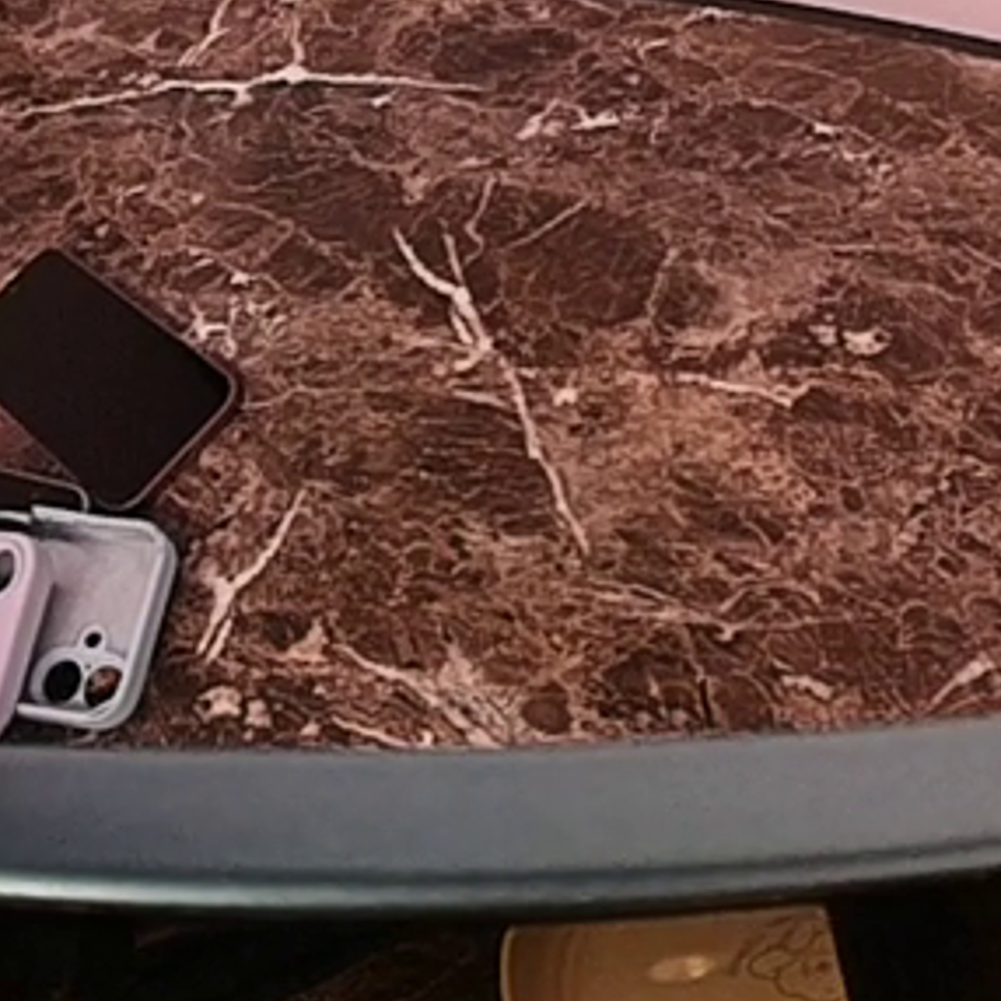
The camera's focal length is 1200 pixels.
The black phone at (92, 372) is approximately 0.070 m in width.
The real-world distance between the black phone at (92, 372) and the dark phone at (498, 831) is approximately 0.453 m.
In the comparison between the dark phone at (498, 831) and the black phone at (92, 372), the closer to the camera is the dark phone.
